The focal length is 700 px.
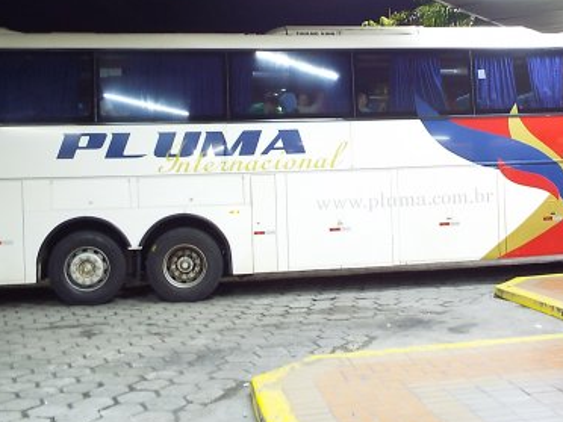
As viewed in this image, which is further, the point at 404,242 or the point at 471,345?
the point at 404,242

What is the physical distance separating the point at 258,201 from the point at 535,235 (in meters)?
4.14

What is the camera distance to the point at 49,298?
10263 millimetres

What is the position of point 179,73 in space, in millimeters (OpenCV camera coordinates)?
(-1370, -1856, 9447)

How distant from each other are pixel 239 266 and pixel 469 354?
14.5 feet

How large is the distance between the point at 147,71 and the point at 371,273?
5.06m

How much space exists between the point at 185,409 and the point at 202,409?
0.40ft

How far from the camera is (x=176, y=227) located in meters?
9.69

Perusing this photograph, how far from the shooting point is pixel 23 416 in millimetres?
5317

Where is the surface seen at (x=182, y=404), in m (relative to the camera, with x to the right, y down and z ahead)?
(-0.73, 1.43, 5.43)

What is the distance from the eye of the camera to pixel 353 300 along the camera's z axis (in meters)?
9.39

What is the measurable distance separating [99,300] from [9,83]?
9.91 feet

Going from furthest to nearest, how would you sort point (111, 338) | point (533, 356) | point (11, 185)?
point (11, 185) → point (111, 338) → point (533, 356)

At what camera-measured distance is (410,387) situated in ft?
16.7

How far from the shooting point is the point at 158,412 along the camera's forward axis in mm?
5305

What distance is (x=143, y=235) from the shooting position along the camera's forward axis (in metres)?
9.51

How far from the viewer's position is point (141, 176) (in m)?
9.41

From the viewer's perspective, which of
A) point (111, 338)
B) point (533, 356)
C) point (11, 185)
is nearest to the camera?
point (533, 356)

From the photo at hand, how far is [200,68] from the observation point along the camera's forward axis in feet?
31.1

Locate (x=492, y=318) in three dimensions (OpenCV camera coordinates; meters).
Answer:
(2.36, 1.20, 7.81)

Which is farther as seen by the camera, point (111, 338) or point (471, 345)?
point (111, 338)

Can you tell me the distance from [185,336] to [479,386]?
3.55 m
